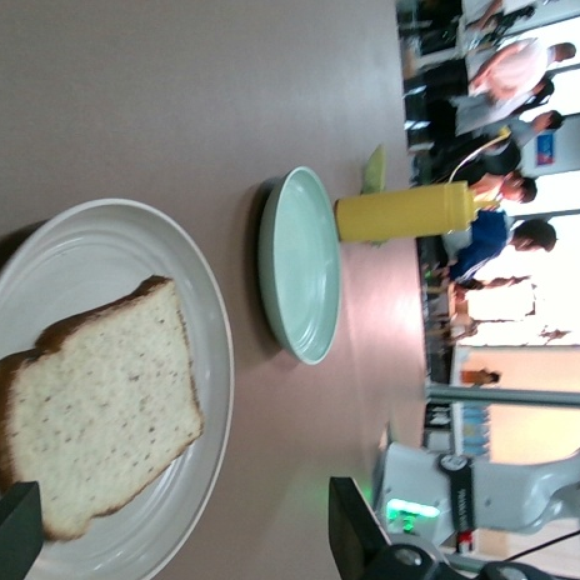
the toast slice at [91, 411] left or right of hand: Left.
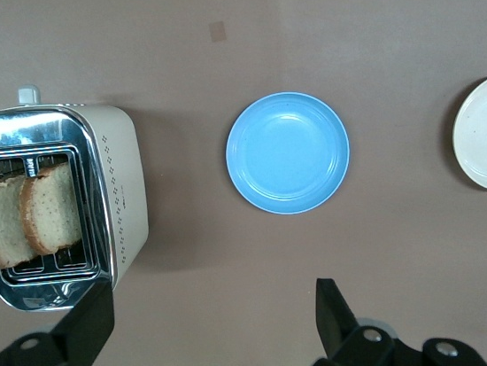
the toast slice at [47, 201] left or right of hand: Left.
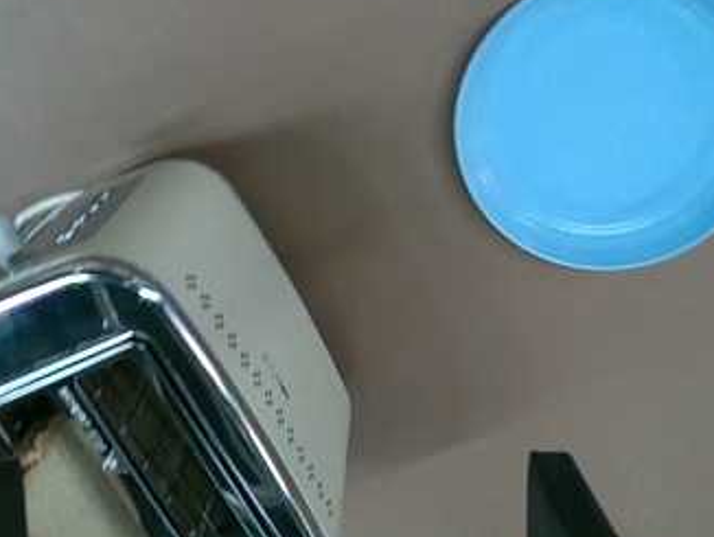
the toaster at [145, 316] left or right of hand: Left.
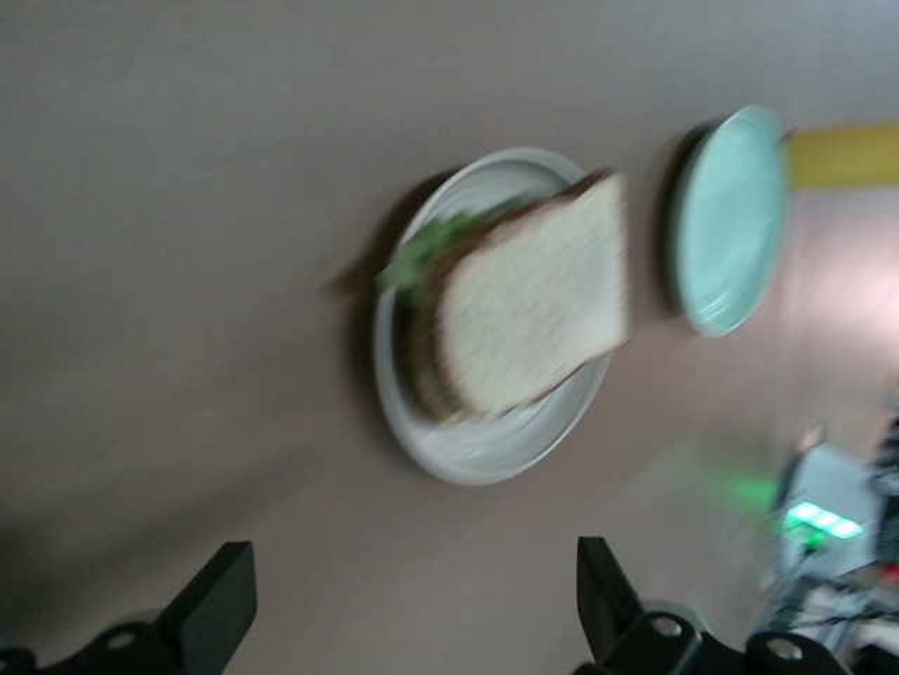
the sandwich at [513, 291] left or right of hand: Right.
